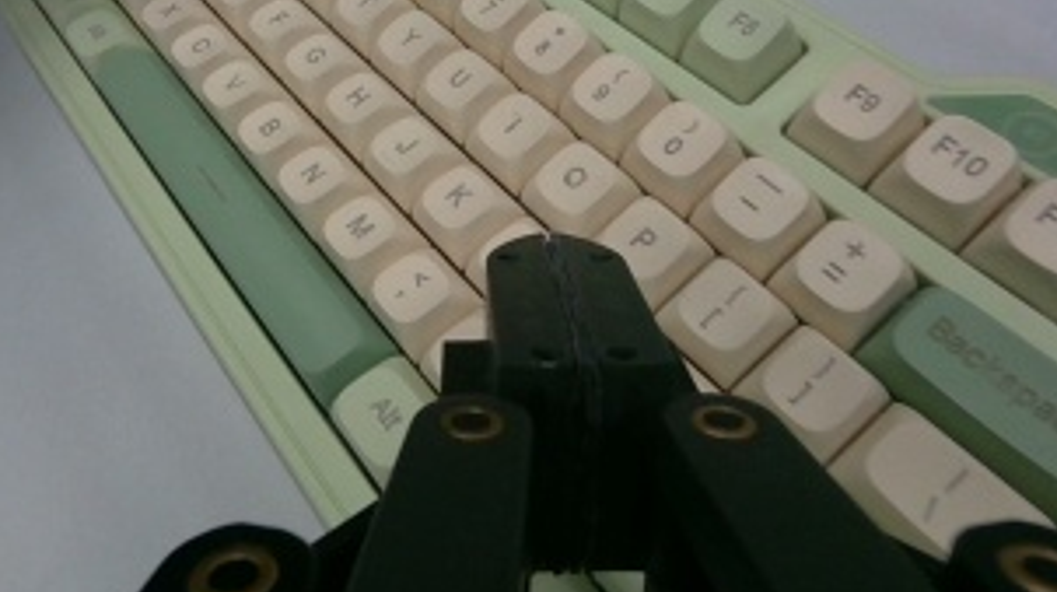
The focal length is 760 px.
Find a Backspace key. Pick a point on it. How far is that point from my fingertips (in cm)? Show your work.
Where the fingertips would meet: pixel (542, 292), depth ≈ 11.2 cm
Backspace key: pixel (1006, 383), depth ≈ 11.2 cm
Forward = object depth − fingertip depth = 11.2 − 11.2 = 0.0 cm
Right of the fingertips ≈ 6.9 cm
Down from the fingertips ≈ 1.4 cm
Total distance = √(forward² + right² + down²) = √(0.0² + 6.9² + 1.4²) = 7.0 cm
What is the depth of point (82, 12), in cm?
21.1
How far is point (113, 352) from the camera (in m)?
0.186
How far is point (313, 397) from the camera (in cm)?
14.7
